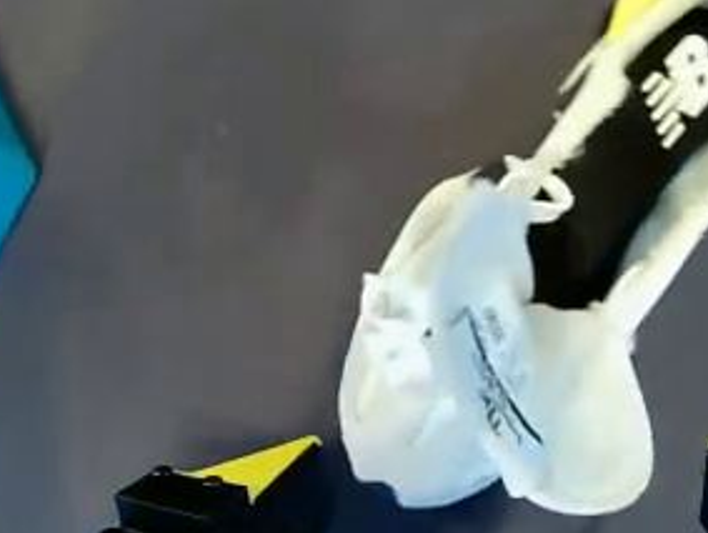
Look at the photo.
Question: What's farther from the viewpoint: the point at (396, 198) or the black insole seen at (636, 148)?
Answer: point at (396, 198)

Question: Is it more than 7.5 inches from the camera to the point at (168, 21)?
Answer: Yes.

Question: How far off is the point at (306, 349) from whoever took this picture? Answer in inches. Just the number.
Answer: 10.8

